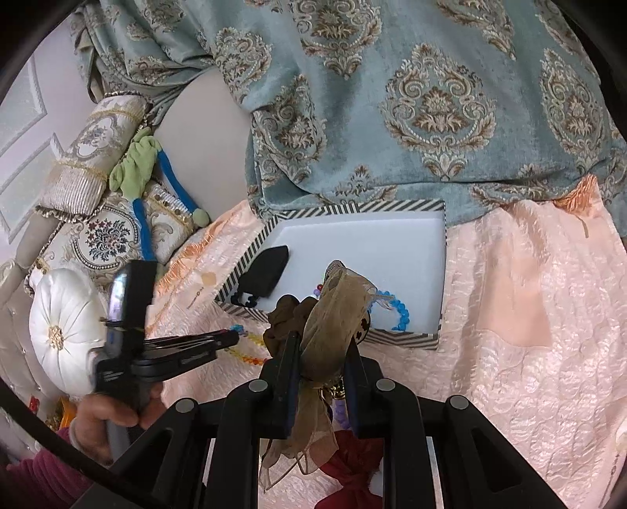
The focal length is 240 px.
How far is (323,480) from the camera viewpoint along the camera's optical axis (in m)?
0.163

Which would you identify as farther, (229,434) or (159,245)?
(159,245)

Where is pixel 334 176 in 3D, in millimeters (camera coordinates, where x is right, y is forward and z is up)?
(41, 482, 216)

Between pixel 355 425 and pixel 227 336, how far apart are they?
23.3cm

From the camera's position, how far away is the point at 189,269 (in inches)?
21.90

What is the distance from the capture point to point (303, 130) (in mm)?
463

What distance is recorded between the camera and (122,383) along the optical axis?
123 mm

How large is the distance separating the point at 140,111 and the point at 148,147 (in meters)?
0.223

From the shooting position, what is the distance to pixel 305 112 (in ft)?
1.447

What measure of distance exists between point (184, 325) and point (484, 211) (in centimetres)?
51.9

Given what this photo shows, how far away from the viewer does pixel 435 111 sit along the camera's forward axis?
307 mm

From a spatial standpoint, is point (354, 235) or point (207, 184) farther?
point (207, 184)

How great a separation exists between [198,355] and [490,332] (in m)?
0.269

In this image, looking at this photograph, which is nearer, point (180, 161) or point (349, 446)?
point (349, 446)

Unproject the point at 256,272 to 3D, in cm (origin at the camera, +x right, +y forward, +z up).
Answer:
(-9.2, 36.9, 0.8)

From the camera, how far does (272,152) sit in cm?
47.0

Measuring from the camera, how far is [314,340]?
4.35 inches

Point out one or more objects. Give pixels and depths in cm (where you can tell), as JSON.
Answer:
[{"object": "tan sheer scrunchie", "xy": [333, 309], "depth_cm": 11.3}, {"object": "teal patterned blanket", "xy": [431, 102], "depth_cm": 30.1}, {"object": "white pumpkin pillow", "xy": [65, 329]}]
